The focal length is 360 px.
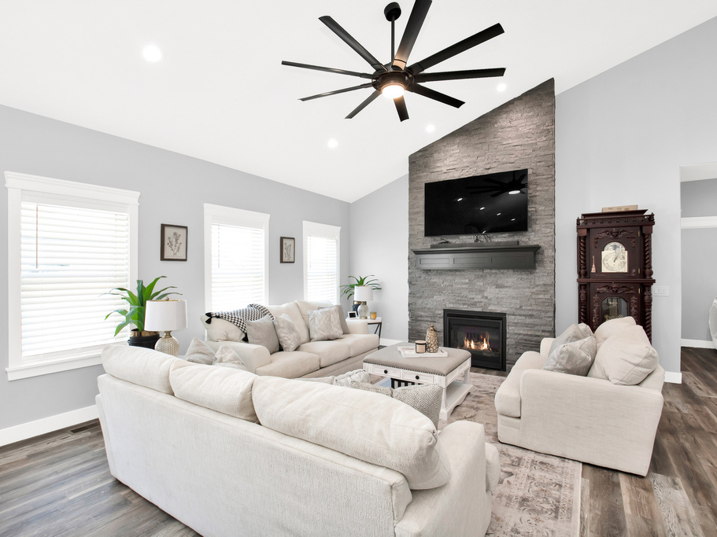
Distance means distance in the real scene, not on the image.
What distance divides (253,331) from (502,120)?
432 centimetres

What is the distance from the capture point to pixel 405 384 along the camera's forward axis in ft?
11.8

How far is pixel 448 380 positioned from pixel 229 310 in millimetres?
2655

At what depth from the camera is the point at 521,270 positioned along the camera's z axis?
4.93 meters

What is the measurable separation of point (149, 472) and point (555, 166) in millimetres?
5389

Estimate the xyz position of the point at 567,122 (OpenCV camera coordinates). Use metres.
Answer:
(2.82, -1.97, 4.87)

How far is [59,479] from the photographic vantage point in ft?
7.94

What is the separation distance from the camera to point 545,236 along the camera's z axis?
4.81 metres

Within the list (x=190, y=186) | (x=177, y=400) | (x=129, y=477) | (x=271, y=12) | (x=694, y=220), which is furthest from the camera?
(x=694, y=220)

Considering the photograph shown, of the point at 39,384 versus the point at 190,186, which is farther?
the point at 190,186

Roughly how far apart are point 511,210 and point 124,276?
469 centimetres

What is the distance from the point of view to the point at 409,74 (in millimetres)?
2471

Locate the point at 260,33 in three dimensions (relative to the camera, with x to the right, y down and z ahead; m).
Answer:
(-0.75, -1.81, 2.78)

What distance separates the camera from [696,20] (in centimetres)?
411

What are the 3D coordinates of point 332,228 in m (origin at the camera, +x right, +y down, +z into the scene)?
(-0.46, -0.71, 6.40)

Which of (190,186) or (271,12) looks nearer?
(271,12)

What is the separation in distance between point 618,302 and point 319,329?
3667 millimetres

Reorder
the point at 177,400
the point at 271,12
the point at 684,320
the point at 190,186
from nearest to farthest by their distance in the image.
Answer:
the point at 177,400 → the point at 271,12 → the point at 190,186 → the point at 684,320

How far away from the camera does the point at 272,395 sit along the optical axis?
1479 mm

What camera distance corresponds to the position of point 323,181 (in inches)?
224

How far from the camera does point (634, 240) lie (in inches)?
169

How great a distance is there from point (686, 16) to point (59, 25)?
593 cm

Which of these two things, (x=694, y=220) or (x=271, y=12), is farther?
(x=694, y=220)
